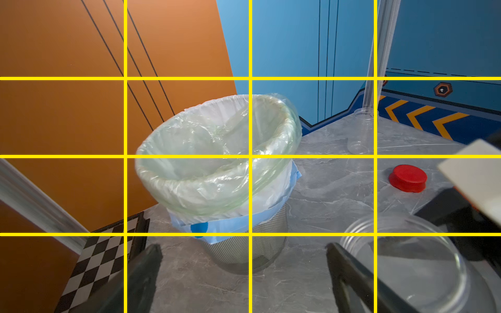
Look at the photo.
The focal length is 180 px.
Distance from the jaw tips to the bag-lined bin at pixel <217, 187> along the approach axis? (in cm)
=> 9.1 cm
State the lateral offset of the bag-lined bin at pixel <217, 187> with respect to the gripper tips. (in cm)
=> Left 3.0 cm
